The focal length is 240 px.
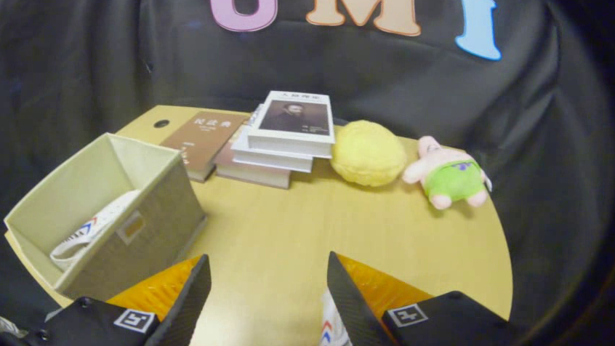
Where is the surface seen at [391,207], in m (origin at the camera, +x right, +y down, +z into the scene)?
(0.176, 0.081, 0.470)

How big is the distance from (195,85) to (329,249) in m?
0.926

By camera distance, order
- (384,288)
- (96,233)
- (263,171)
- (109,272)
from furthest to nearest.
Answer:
(263,171)
(96,233)
(109,272)
(384,288)

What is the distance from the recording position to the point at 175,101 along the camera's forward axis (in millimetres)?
948

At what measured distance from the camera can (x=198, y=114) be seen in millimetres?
685

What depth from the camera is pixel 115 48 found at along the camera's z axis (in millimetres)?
595

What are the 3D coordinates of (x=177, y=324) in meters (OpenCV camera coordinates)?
(-0.049, 0.072, 0.067)

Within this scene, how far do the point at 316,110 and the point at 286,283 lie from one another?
44.9cm

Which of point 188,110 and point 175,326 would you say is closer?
point 175,326

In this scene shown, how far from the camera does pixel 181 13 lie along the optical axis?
64.7cm

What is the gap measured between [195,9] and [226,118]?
58.1 cm

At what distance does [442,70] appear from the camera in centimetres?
63.6

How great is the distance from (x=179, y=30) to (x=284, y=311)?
3.616 ft

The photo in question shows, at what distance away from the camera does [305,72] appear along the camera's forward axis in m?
0.783

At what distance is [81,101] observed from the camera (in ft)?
1.808

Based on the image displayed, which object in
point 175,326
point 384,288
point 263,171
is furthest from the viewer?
point 263,171

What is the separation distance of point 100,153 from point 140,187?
4.67 inches

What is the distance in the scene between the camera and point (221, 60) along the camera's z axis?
0.799 meters

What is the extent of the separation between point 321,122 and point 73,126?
35.49 inches

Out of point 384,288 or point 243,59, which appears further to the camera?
point 243,59

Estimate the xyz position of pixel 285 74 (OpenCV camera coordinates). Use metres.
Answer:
(-0.070, -0.414, 0.804)

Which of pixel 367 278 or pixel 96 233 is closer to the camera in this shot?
pixel 367 278

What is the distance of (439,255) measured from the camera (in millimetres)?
374
